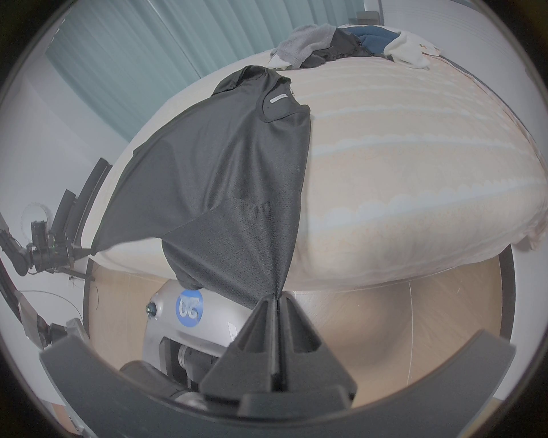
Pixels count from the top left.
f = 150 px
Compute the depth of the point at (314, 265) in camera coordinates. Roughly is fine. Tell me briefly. 12 cm, roughly.
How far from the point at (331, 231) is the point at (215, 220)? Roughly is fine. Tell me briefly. Around 11 cm.
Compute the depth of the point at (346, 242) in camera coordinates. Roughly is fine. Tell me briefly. Estimated at 11 cm.
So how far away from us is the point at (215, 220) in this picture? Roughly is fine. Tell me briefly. About 14 cm.
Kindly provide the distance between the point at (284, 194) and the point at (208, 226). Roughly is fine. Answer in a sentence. That's roughly 8 cm.
